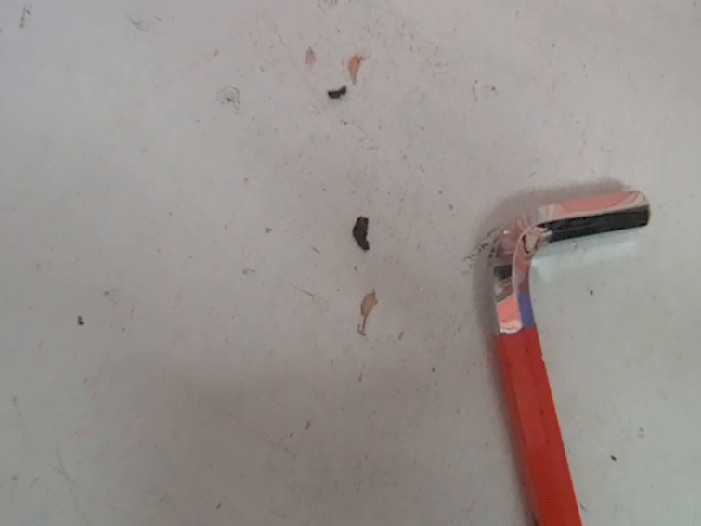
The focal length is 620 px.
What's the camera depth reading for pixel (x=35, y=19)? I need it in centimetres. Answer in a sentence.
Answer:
Relative to the camera, pixel (x=35, y=19) sits at a depth of 16.6 cm.
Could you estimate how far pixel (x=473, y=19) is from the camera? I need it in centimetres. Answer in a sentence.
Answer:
Looking through the camera, pixel (x=473, y=19) is about 18.2 cm away.
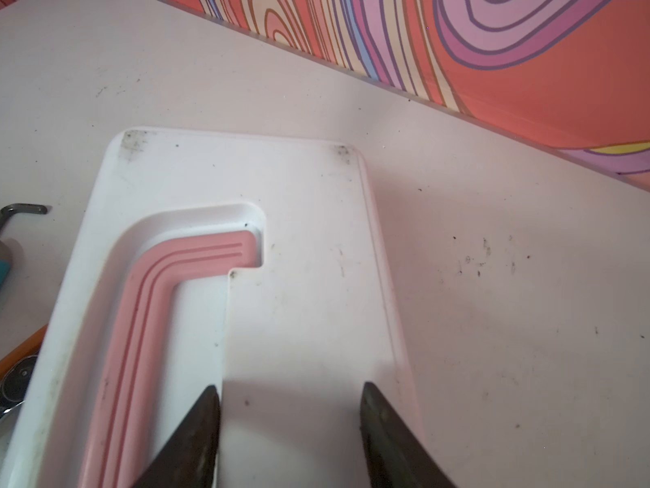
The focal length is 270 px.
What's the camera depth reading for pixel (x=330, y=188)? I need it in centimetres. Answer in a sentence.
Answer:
Relative to the camera, pixel (x=330, y=188) sits at a depth of 13.1 cm.
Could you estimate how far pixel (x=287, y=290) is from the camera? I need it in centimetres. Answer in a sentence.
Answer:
Looking through the camera, pixel (x=287, y=290) is about 10.2 cm away.
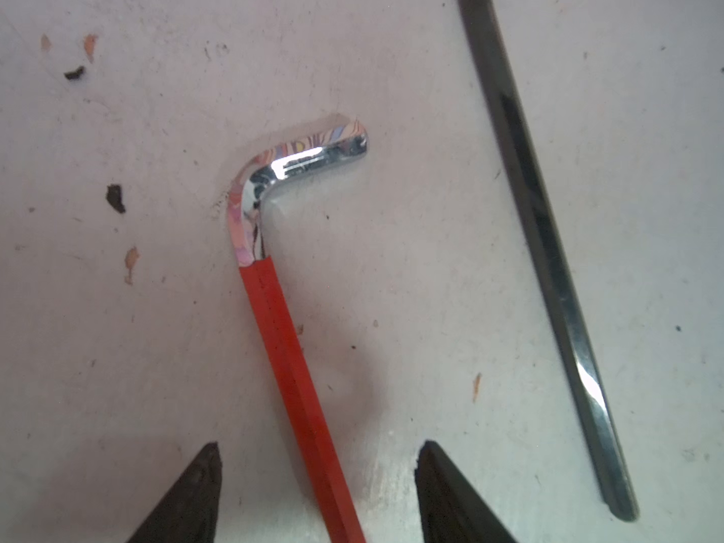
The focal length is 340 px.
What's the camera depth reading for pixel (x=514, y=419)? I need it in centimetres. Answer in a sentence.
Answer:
Relative to the camera, pixel (x=514, y=419) sits at a depth of 13.1 cm.
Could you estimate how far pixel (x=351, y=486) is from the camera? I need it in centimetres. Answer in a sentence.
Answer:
Looking through the camera, pixel (x=351, y=486) is about 11.4 cm away.
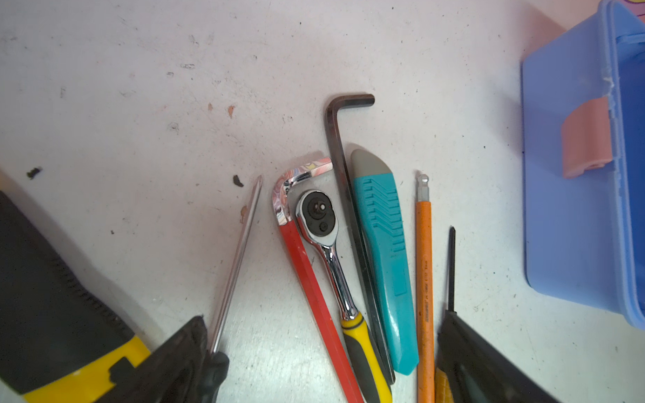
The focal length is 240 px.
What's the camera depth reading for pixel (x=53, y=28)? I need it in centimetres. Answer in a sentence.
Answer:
Relative to the camera, pixel (x=53, y=28) sits at a depth of 12.4 cm.
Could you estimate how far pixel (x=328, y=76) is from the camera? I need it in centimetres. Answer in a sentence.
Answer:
Looking through the camera, pixel (x=328, y=76) is about 18.2 cm away.
